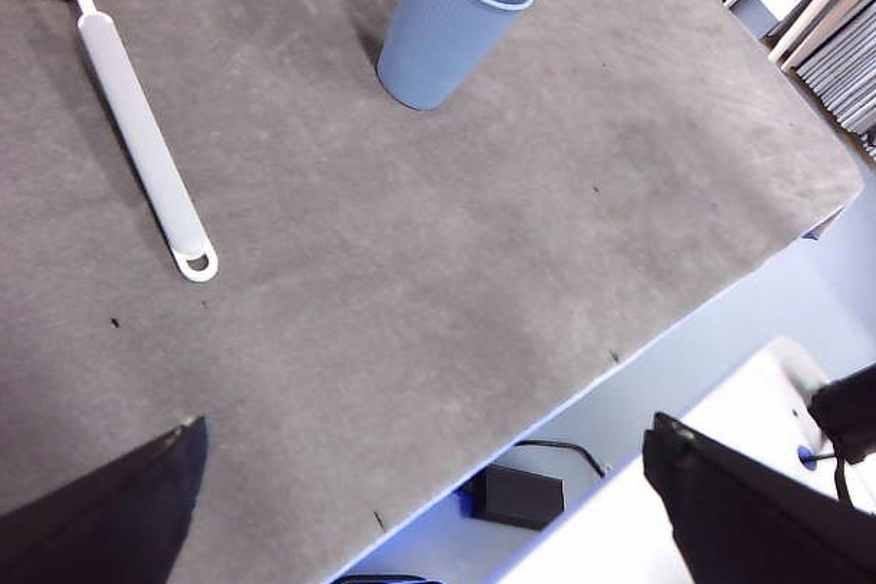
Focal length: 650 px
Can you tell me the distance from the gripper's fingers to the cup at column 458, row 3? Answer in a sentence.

Distance is 356 millimeters.

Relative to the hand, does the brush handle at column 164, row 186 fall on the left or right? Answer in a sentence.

It's left for the brush handle at column 164, row 186.

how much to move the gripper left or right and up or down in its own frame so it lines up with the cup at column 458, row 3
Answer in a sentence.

It's 18 millimeters right and 106 millimeters up in the gripper's frame.

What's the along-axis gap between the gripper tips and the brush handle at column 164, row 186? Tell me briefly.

228 millimeters more.

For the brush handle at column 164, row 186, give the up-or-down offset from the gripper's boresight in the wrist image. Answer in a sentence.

I'd say 10 millimeters up.

